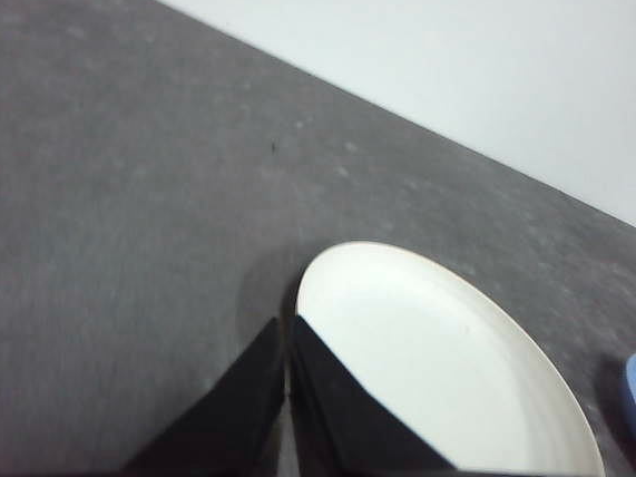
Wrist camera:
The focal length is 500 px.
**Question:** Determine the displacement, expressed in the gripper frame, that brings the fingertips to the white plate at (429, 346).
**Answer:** right 9.5 cm, down 13.6 cm and forward 18.5 cm

